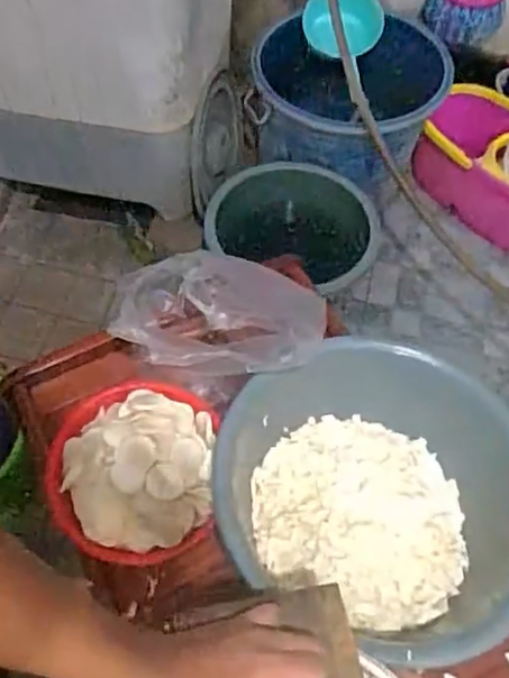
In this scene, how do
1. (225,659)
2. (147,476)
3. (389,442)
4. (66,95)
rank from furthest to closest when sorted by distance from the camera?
1. (66,95)
2. (389,442)
3. (147,476)
4. (225,659)

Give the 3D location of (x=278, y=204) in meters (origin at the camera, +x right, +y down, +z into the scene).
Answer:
(0.046, -0.280, 1.434)

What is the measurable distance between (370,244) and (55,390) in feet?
2.447

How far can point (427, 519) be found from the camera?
2.547 ft

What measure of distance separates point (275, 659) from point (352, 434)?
359 mm

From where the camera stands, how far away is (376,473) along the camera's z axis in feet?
2.596

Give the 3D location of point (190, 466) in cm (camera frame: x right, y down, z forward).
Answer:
(-6.9, 13.1, 74.3)

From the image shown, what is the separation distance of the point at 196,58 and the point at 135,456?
2.807 ft

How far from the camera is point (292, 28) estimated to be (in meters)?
1.524

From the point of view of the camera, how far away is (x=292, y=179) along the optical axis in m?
1.434

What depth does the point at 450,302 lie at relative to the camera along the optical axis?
1.765 metres

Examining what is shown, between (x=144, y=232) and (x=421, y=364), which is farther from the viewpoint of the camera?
(x=144, y=232)

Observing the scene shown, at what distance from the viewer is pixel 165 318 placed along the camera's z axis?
0.886 meters

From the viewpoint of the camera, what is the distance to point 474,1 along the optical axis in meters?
1.665

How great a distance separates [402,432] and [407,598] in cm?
18.2

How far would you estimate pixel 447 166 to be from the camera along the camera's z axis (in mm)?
1717

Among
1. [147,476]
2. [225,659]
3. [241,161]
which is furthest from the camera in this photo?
[241,161]

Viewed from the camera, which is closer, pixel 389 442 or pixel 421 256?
pixel 389 442

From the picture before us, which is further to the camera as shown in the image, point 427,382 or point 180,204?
point 180,204

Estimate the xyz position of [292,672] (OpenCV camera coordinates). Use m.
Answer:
(0.023, 0.222, 0.501)

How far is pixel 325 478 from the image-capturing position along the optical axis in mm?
782

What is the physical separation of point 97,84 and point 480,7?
982 millimetres

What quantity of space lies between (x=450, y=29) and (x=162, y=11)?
905mm
